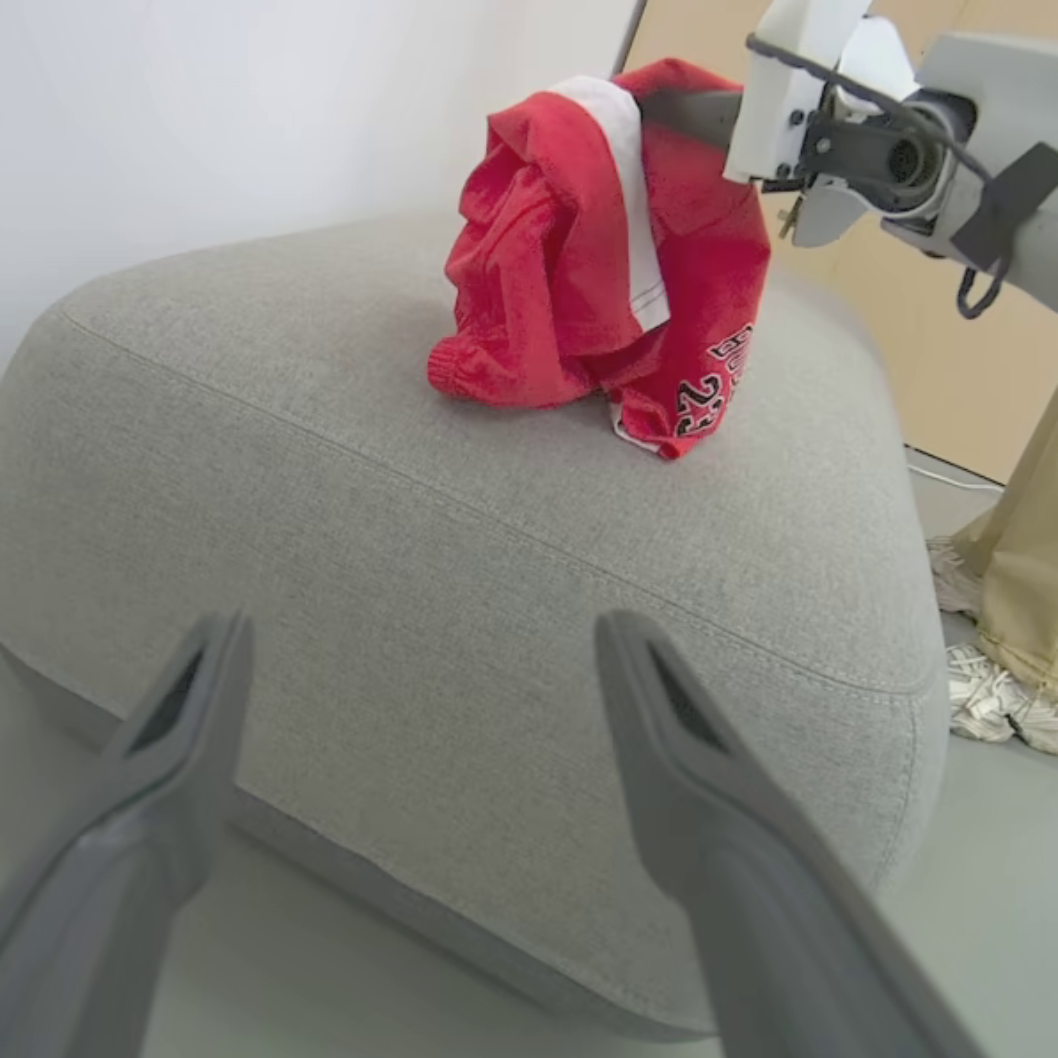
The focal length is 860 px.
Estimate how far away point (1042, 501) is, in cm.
95.7
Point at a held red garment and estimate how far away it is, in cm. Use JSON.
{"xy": [576, 283], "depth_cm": 40.7}
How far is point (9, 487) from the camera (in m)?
0.505
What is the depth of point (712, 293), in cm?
42.4
